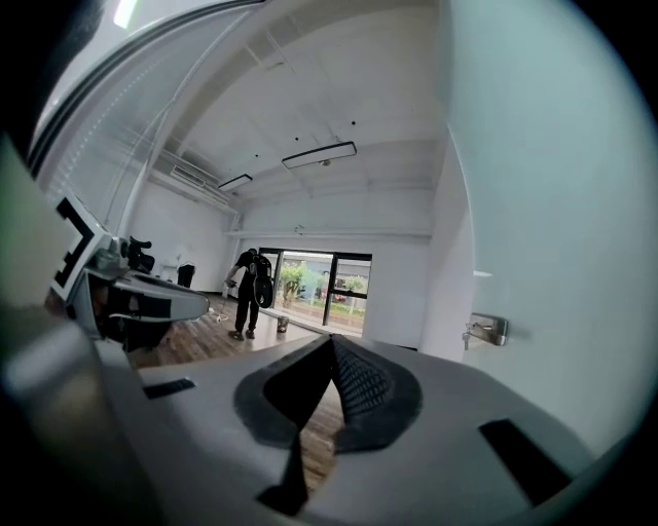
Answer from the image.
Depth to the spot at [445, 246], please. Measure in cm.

151cm.

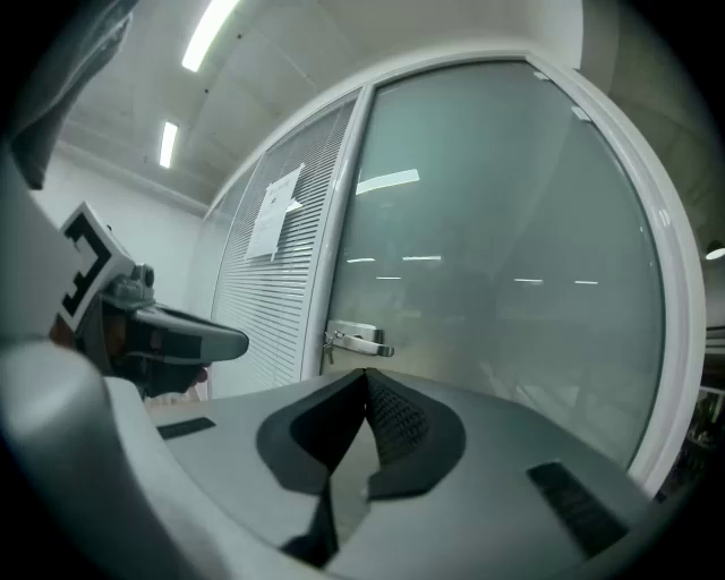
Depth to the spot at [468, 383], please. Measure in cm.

28cm.

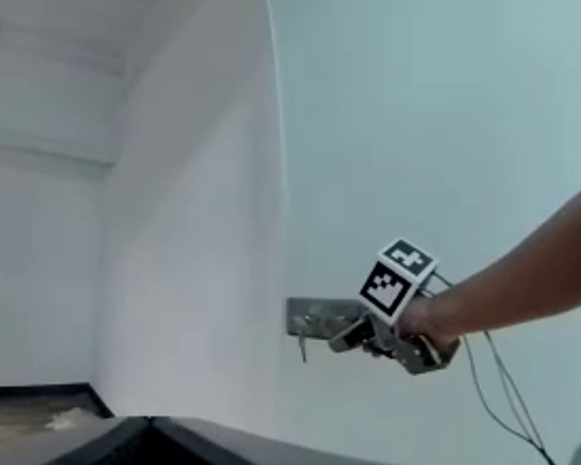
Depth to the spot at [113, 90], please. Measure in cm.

250cm.

